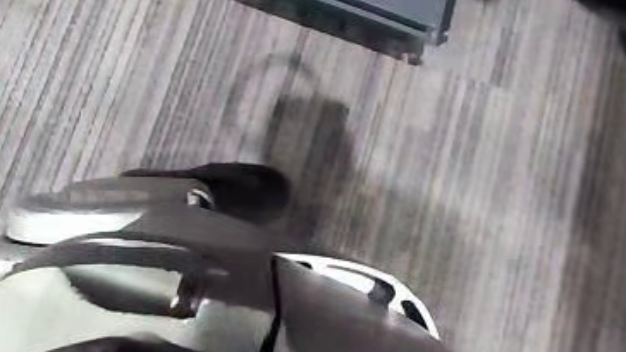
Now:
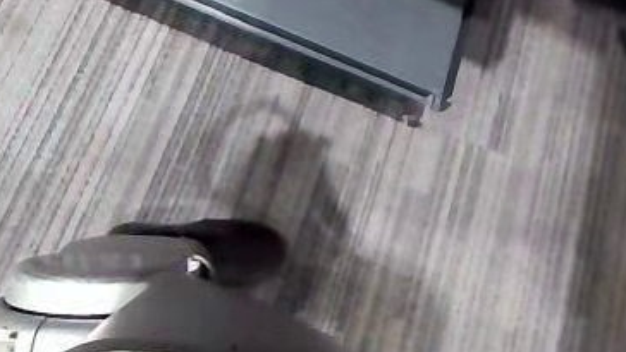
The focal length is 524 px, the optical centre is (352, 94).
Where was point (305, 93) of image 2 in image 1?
[302, 36]
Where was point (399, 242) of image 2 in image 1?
[402, 179]
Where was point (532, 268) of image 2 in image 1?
[536, 200]
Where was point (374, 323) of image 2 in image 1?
[379, 256]
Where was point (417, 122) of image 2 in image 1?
[417, 60]
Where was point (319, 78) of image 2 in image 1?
[315, 20]
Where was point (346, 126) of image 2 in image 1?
[346, 67]
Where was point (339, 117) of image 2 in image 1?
[338, 59]
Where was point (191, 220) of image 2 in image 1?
[196, 165]
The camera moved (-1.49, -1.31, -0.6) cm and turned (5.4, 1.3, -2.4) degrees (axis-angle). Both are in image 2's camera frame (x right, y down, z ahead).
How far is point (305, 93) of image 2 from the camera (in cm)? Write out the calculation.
In image 1: (302, 36)
Lens distortion: small
With the camera's turn undone = (302, 36) rotated by (-5.4, -1.3, 2.4) degrees = (292, 83)
Shift in x = 292 - 305 = -13 px
Pixels from centre = 292 - 352 = -60 px
Depth = (focal length · move right - pixels from centre · move ahead) / shift = (524 · (-1.49) - (-60) · (-0.6)) / (-13) = (-780.76 - 36) / (-13) = -816.76 / (-13) = 62.8 cm
